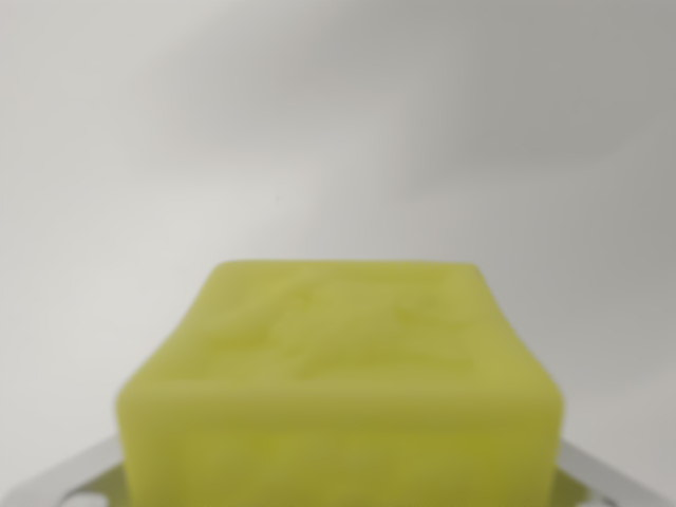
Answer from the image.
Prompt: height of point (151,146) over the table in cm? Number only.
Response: 0.0

